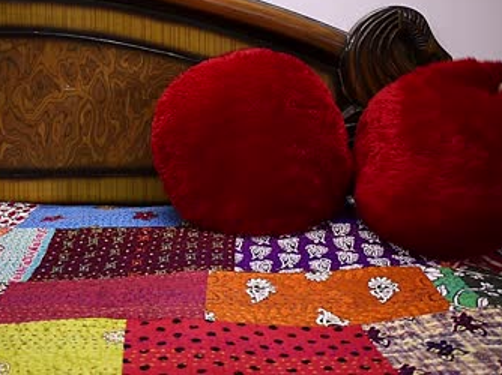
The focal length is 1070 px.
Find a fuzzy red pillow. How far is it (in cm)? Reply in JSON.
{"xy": [251, 144], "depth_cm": 207.9}
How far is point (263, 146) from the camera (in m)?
2.078
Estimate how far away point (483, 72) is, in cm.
205.6
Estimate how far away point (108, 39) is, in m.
2.360
